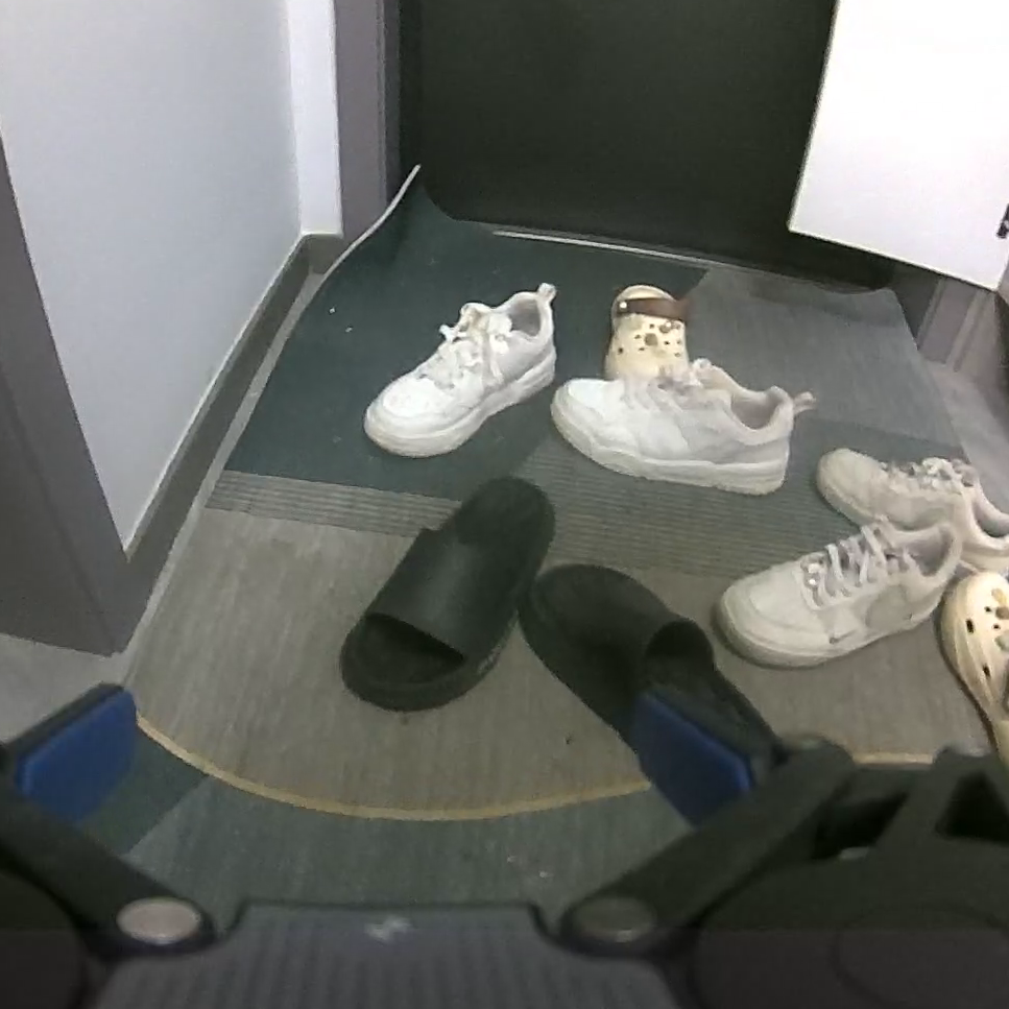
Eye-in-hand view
What would you say the width of the black slipper located at column 437, row 627 is in m?
0.116
Camera distance of the grey doormat located at column 315, row 513 in m?
0.813
